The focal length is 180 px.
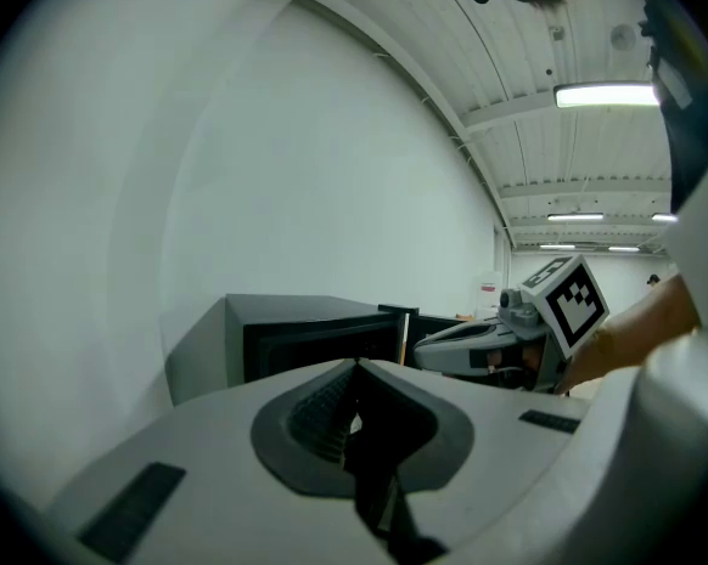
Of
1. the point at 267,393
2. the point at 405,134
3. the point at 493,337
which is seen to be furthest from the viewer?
the point at 405,134

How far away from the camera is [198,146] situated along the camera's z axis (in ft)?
1.175

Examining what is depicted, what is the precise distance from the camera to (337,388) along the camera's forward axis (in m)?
0.087

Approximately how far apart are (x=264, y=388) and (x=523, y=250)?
6518 millimetres

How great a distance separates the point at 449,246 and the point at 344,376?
166.1 cm

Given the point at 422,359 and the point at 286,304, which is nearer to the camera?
the point at 422,359

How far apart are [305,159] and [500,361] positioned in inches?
30.59

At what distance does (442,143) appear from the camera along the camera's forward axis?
4.502 feet

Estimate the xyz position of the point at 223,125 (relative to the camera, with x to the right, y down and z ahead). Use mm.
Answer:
(-415, -488, 387)

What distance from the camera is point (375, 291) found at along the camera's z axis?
2.958 feet

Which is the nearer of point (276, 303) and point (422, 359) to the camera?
point (422, 359)

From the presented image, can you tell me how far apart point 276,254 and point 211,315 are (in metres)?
0.279

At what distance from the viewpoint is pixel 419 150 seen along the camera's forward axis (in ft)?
3.625

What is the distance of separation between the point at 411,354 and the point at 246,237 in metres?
0.570

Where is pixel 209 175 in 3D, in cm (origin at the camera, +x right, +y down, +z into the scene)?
(-42.2, -30.7, 40.3)

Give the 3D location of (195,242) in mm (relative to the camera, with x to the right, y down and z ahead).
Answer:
(-442, -106, 410)

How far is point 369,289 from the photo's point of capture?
2.864 ft

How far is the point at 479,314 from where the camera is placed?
208.1cm

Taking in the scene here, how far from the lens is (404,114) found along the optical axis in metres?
0.981

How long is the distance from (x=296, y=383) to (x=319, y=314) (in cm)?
27.8

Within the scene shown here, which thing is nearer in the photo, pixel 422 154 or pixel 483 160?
pixel 422 154

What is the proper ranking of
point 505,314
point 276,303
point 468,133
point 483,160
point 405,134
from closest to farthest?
point 505,314
point 276,303
point 405,134
point 468,133
point 483,160

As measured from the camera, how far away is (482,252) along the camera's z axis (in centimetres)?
228.8
